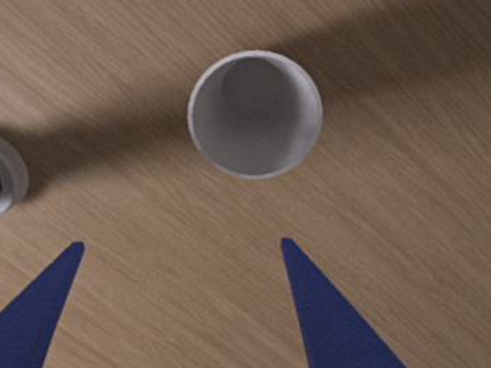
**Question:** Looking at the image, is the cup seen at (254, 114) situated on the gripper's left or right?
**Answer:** Right, no doubt.

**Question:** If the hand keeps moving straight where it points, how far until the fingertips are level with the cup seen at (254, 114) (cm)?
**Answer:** Looks like 18.7 centimeters.

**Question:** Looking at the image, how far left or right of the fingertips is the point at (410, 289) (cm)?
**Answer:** Approximately 22.3 centimeters to the right.

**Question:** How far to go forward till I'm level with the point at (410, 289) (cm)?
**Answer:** That'd be 14.4 centimeters.

